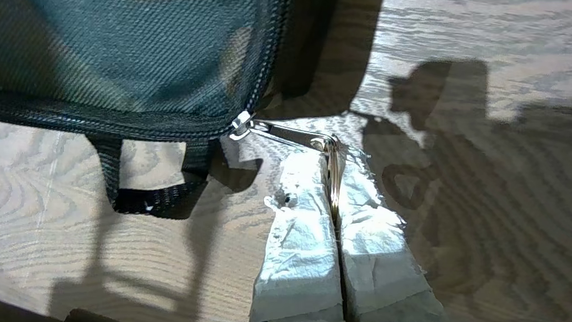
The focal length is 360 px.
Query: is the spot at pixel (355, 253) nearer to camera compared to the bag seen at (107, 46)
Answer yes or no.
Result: Yes
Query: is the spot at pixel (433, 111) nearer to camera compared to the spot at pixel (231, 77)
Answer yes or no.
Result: No
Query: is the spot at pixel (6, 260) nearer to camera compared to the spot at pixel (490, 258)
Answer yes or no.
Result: No
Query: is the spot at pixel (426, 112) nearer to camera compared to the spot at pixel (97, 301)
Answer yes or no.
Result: Yes
